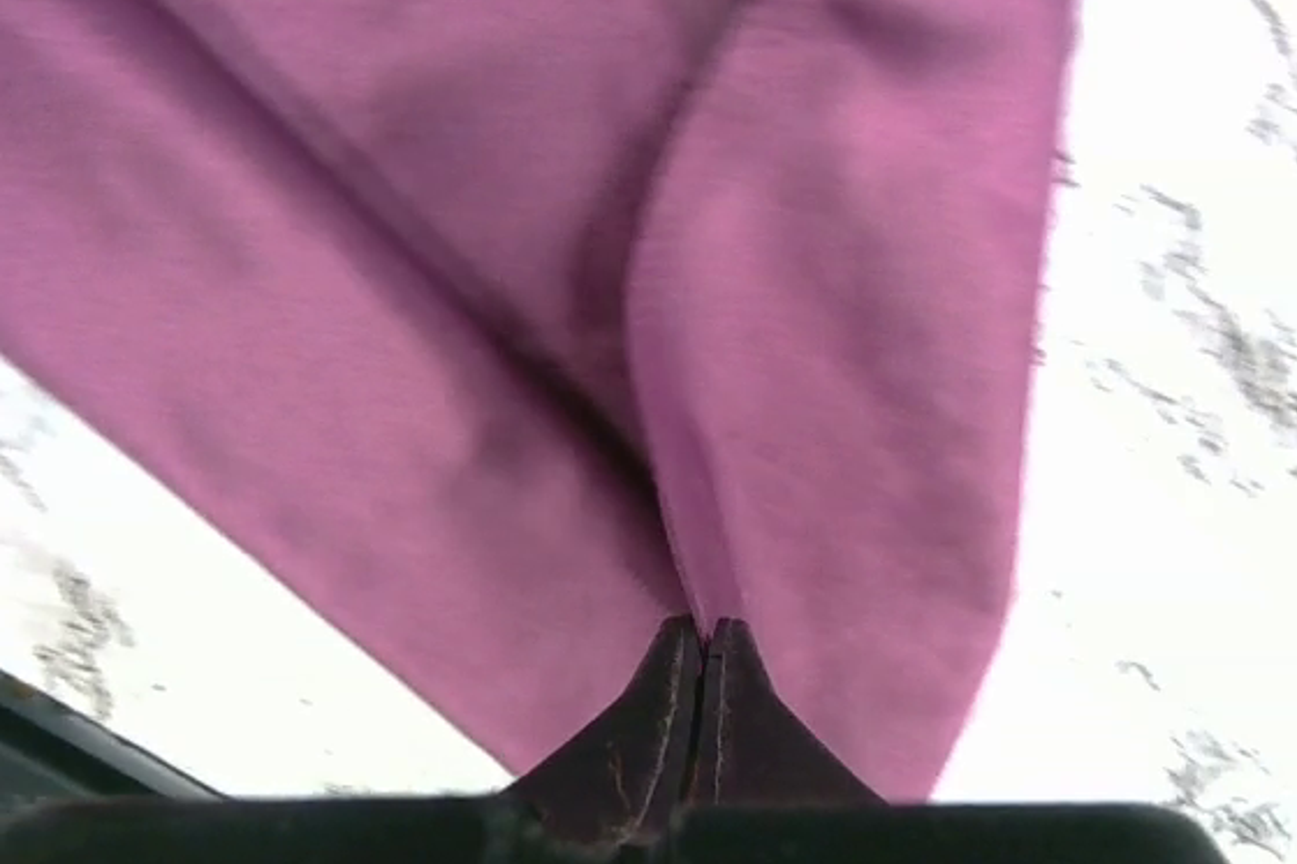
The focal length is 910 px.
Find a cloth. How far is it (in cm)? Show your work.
Pixel: (563, 306)
Edges: (35, 379), (1027, 379)
Size in the image = 1027 - 35 = 992 px
Physical size: about 18.1 cm
Distance from the camera = focal length * physical size / size in the image = 910 * 18.1 / 992 = 16.6 cm
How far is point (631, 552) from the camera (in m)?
0.189
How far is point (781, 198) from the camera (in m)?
0.156
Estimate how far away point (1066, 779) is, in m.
0.268
